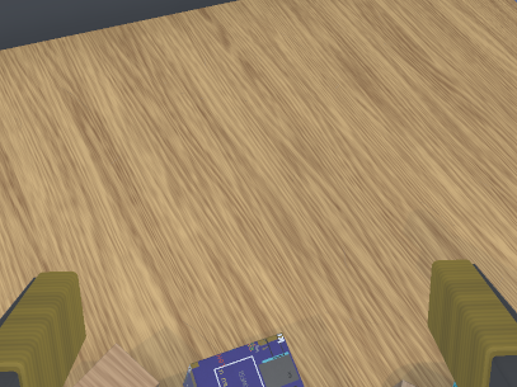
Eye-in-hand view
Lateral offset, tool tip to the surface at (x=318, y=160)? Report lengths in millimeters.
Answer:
Right by 56 millimeters
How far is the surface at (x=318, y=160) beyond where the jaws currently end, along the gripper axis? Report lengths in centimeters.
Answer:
34.7 centimeters
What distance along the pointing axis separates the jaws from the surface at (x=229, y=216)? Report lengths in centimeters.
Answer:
28.3 centimeters
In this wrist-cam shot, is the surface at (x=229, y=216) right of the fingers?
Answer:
Nope
